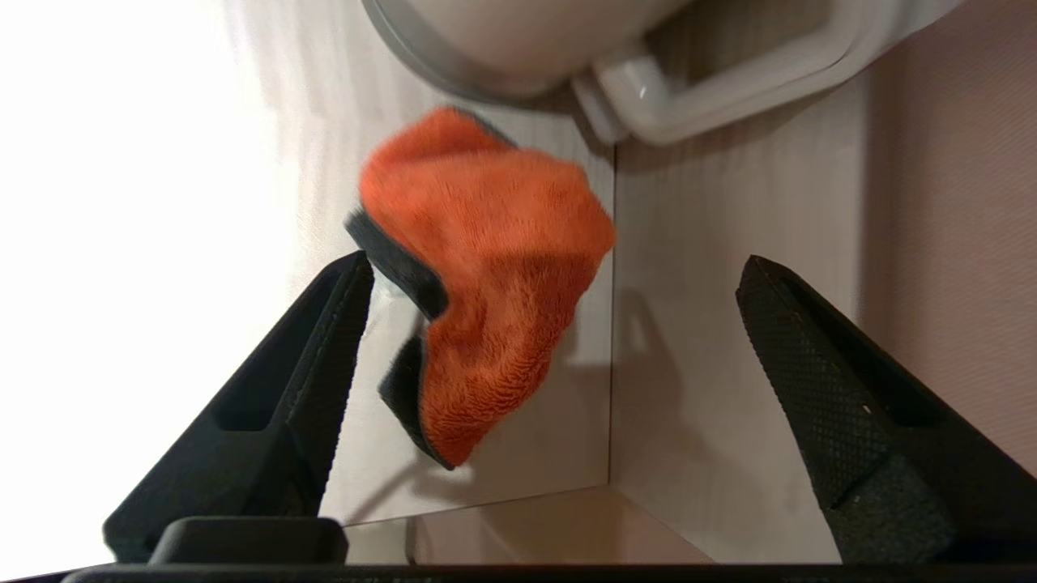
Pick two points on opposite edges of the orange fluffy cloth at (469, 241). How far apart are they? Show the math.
Actual size ≈ 14.0 cm
Endpoints: (387, 403), (518, 148)
Size in the image = √((518 − 387)² + (403 − 148)²) = 287 px
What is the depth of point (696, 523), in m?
0.25
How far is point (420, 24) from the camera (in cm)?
21.7
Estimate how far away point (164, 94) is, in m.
0.23
